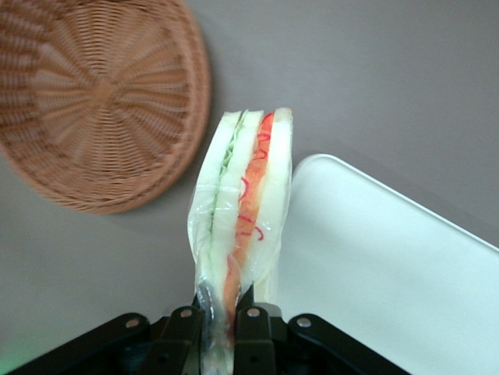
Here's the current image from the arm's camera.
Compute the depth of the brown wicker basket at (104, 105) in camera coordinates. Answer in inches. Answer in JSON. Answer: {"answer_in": 15.1}
